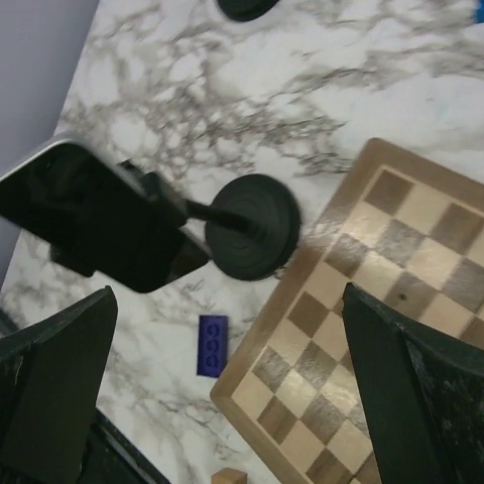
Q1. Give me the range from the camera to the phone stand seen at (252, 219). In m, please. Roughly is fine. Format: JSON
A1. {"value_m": 0.40}

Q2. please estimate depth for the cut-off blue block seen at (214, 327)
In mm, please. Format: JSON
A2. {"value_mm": 415}

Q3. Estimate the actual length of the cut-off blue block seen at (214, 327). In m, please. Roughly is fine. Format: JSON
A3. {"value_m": 0.06}

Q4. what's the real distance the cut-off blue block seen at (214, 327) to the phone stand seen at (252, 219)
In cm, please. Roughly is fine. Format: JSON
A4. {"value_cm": 12}

